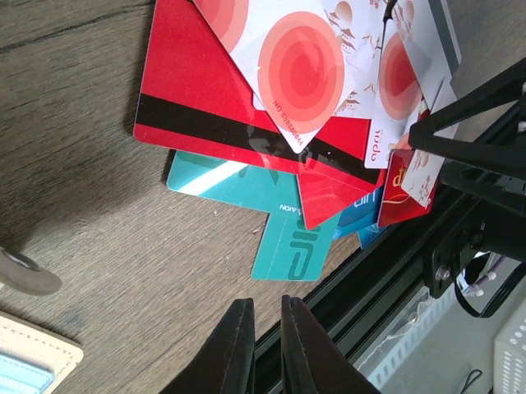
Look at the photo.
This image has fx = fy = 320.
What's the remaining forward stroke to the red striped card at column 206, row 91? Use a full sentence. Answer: The fingertips would draw even with the red striped card at column 206, row 91 after a forward move of 63 mm.
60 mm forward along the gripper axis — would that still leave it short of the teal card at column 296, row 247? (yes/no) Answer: Yes.
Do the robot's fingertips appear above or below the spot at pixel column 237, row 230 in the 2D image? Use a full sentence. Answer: In the 2D image, the robot's fingertips are below the spot at pixel column 237, row 230.
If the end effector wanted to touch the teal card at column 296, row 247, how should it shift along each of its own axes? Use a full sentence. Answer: The gripper should go 17 mm to the right, 33 mm down and 88 mm forward.
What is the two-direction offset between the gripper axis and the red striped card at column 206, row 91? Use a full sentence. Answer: The end effector points straight at the red striped card at column 206, row 91 after shifting 25 mm to the left and 57 mm up.
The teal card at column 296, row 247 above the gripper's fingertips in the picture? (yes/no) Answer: Yes.
